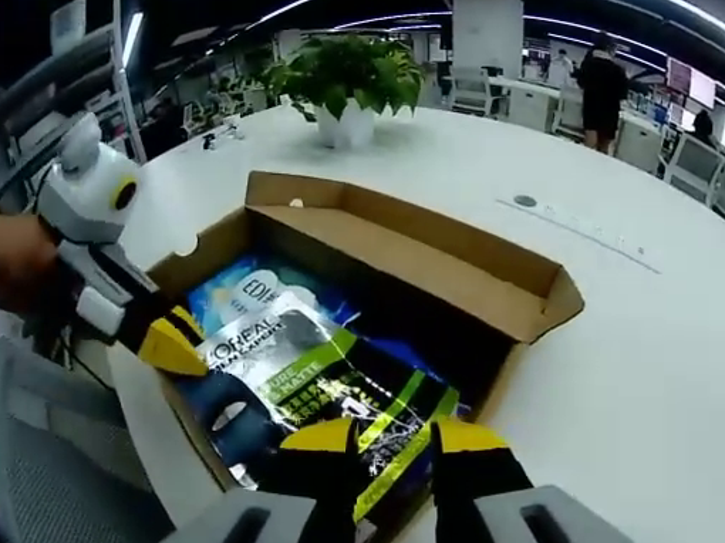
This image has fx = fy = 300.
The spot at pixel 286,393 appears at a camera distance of 16.0 cm.
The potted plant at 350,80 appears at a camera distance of 54.5 cm.
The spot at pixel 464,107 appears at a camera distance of 287.1 cm.
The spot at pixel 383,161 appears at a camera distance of 60.0 cm.
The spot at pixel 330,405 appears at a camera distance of 15.4 cm.
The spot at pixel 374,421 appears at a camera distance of 14.4 cm.
